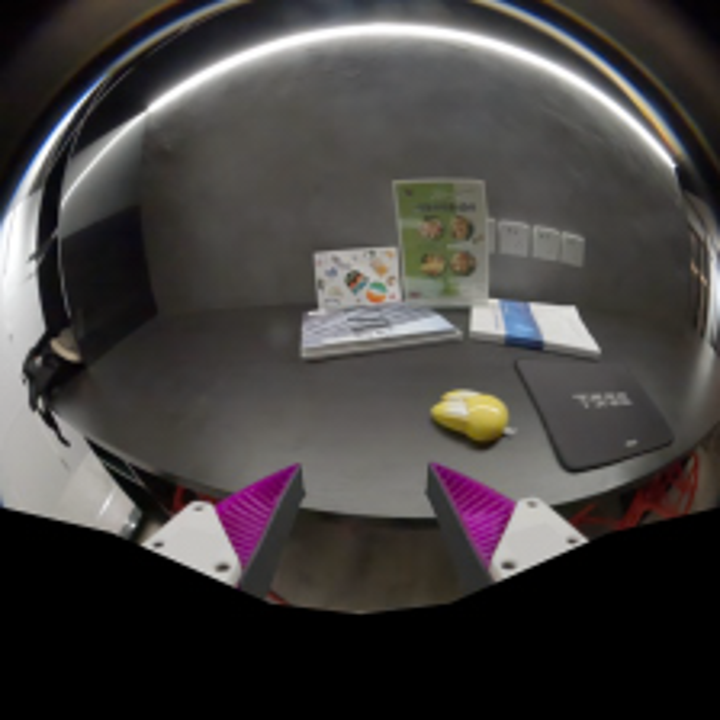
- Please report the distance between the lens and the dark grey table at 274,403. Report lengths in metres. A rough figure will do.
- ~0.39 metres.
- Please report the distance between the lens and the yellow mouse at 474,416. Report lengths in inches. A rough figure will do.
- ~12 inches.
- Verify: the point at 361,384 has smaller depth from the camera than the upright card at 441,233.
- Yes.
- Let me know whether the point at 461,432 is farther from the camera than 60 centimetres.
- No.
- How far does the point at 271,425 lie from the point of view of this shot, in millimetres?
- ~347 millimetres.
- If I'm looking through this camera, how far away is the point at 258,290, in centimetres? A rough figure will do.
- ~79 centimetres.
